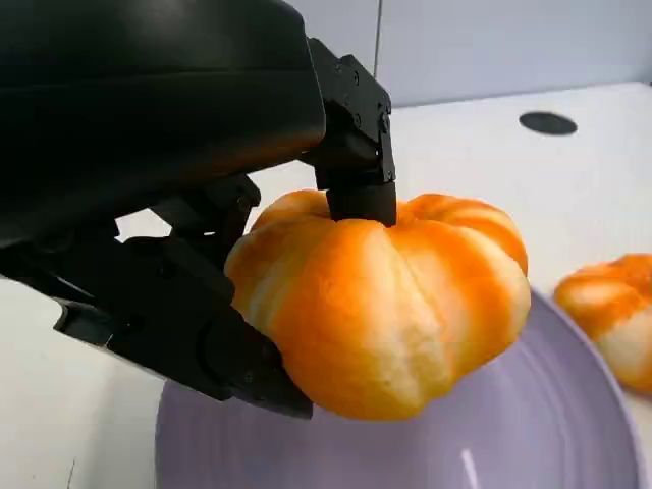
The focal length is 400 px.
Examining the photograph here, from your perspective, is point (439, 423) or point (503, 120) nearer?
point (439, 423)

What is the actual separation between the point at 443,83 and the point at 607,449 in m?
0.400

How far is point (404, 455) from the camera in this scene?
17.7 cm

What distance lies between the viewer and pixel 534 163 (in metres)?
0.364

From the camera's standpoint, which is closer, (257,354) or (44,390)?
(257,354)

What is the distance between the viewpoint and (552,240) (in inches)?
11.34

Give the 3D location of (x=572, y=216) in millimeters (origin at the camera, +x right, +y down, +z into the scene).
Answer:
(186, -23, 309)

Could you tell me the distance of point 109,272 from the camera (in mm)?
73

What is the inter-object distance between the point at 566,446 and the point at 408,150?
27.8 centimetres

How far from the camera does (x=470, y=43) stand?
0.435m

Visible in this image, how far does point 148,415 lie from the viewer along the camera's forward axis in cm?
19.3

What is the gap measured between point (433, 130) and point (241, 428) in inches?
13.34

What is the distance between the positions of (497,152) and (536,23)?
180mm

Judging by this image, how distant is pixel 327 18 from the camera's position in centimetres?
38.9

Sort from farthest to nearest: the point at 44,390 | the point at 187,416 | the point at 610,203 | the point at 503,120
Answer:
the point at 503,120 > the point at 610,203 > the point at 44,390 > the point at 187,416

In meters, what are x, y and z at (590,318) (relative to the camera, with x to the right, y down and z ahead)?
(0.137, 0.038, 0.210)

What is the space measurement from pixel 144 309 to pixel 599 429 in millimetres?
194

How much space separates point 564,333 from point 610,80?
1.514 ft

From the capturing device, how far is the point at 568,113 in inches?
17.36

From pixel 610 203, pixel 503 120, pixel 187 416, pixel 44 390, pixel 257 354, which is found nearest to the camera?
pixel 257 354

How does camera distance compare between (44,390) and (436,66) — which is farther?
(436,66)

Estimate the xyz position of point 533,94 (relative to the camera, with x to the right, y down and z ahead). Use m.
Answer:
(0.244, -0.185, 0.482)

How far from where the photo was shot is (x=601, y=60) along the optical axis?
0.486m
